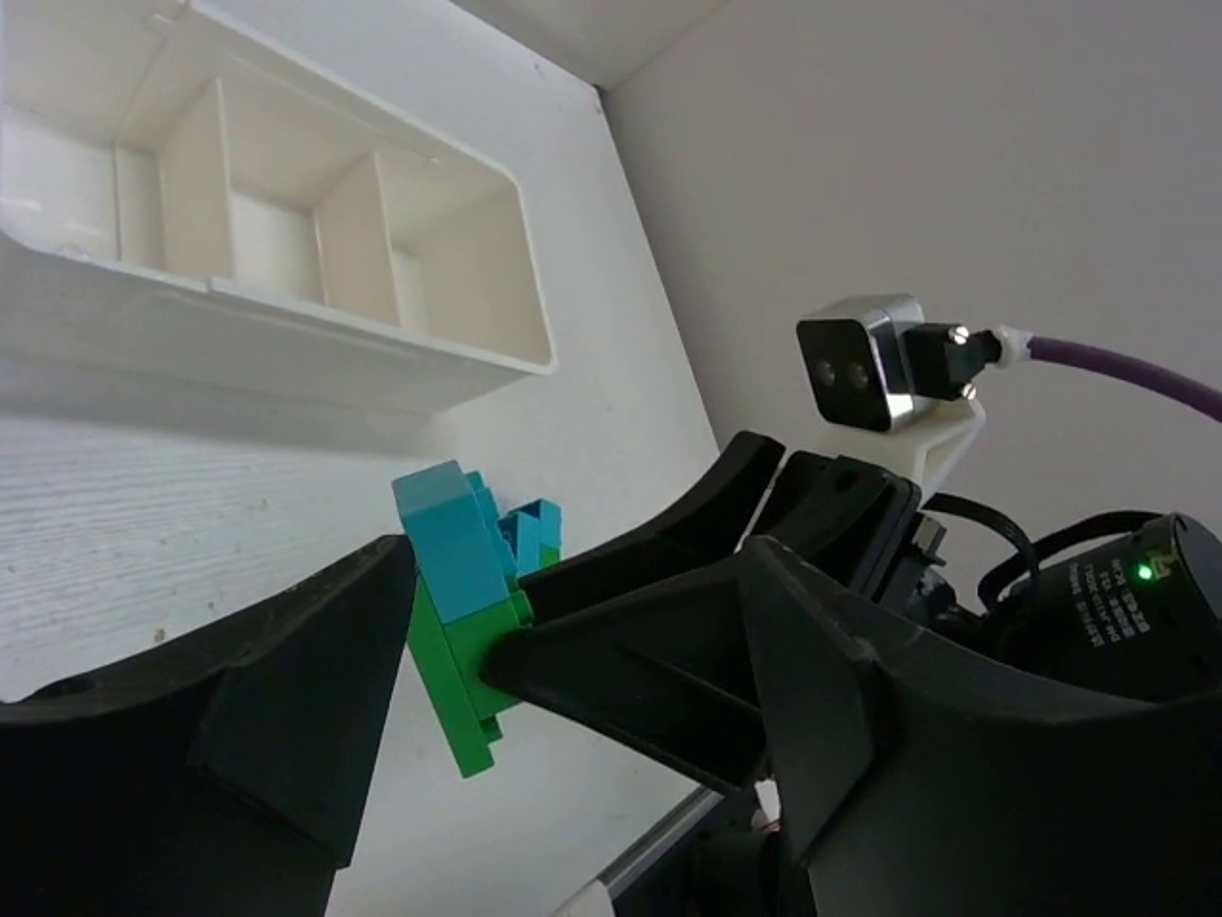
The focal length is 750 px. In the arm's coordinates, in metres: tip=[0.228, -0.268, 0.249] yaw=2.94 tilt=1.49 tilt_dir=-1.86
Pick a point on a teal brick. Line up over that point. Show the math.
Teal brick: at (455, 541)
Where the gripper would land: (111, 736)
Error right in the picture ≈ 0.006 m
Error up in the picture ≈ 0.022 m
Picture right, in the arm's axes = (cos(yaw), sin(yaw)) = (cos(2.94), sin(2.94)) = (-0.980, 0.200)
Picture up, in the arm's axes = (-sin(yaw), cos(yaw)) = (-0.200, -0.980)
Move = error right * picture right + error up * picture up = 0.006 * (-0.980, 0.200) + 0.022 * (-0.200, -0.980) = (-0.010, -0.020) m
Goal = tip + move = (0.228, -0.268) + (-0.010, -0.020) = (0.218, -0.288) m
Length of the move = sqrt((-0.010)^2 + (-0.020)^2) = 0.022 m
Lined up before moving (within 0.02 m)? 0.022 >= 0.02, so no
